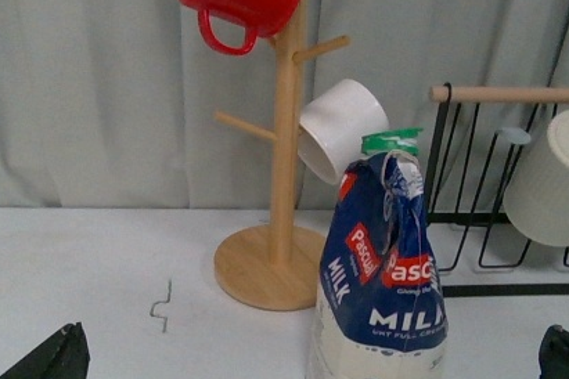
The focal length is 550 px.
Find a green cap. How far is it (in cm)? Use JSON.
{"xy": [402, 139], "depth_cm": 29.8}
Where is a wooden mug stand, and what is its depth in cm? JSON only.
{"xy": [263, 263], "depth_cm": 52.7}
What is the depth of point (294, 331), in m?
0.471
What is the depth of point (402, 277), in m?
0.273
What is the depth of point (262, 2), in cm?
37.1
